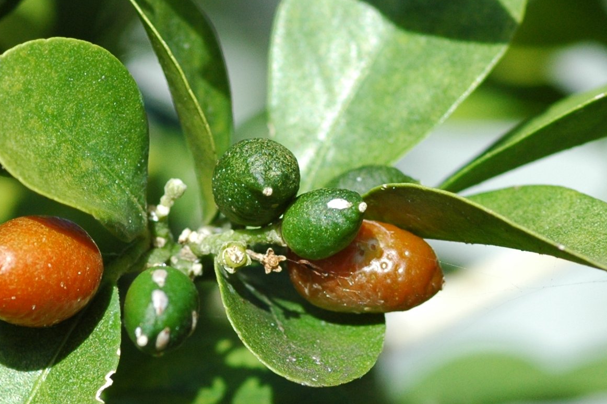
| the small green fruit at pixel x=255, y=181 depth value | 96 millimeters |
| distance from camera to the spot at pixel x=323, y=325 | 104 millimeters |
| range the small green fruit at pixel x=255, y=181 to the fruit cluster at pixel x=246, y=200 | 2 millimeters |
